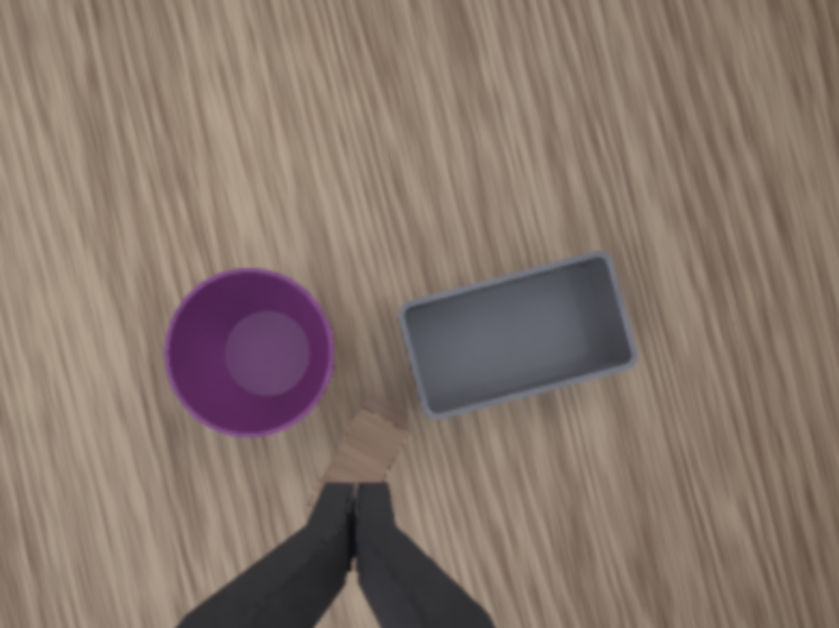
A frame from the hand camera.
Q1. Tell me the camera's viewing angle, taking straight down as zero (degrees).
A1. 5

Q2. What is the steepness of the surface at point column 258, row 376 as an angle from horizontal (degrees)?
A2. 0

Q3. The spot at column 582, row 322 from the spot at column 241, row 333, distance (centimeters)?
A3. 19.1

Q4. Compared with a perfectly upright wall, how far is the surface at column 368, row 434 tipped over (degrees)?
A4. 90

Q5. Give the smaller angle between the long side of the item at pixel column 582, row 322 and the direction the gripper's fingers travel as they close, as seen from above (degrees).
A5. 15

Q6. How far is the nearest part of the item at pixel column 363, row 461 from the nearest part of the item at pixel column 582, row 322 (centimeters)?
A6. 0.9

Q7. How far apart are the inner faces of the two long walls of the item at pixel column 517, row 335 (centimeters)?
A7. 5.6

